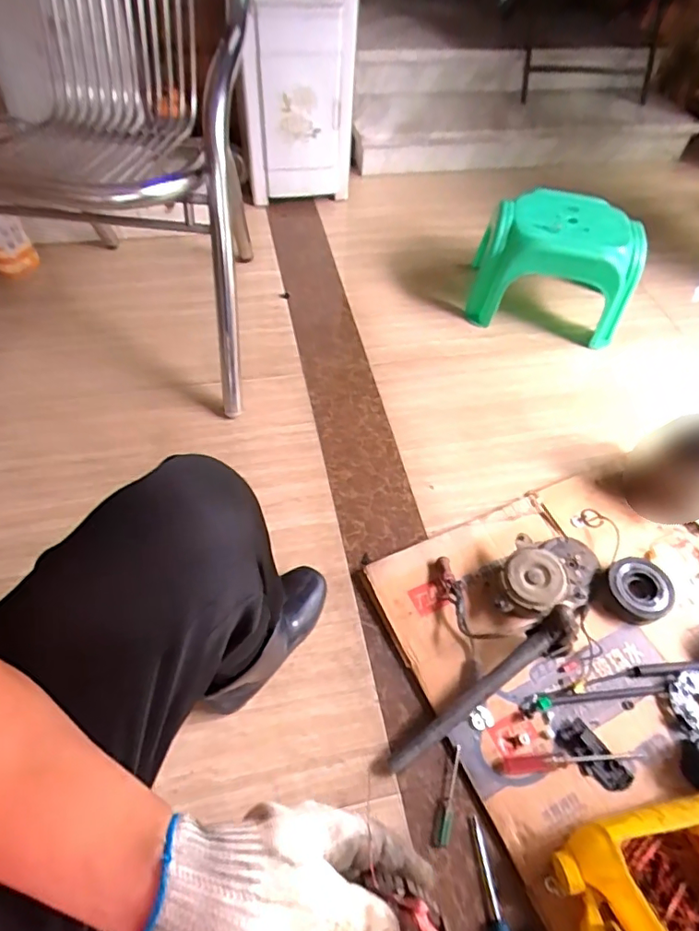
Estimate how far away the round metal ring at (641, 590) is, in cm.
86.0
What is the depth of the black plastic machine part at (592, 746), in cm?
71.5
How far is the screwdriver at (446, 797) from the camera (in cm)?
69.8
